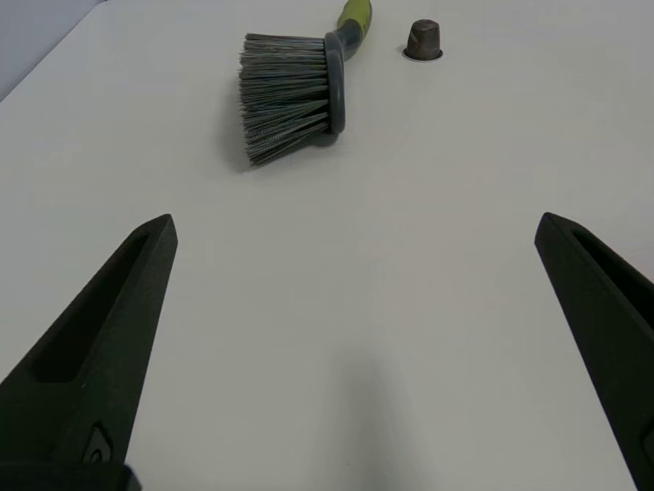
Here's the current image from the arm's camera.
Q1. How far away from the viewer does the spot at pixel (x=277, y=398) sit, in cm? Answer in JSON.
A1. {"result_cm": 19.7}

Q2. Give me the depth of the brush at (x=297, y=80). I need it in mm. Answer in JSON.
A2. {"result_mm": 322}

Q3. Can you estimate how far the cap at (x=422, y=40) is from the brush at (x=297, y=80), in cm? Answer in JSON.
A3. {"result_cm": 15.9}

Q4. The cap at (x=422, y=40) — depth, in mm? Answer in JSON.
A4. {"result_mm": 420}

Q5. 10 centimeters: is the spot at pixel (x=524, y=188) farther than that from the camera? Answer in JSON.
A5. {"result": true}

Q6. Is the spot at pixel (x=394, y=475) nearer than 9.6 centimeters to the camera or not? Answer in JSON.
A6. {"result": false}

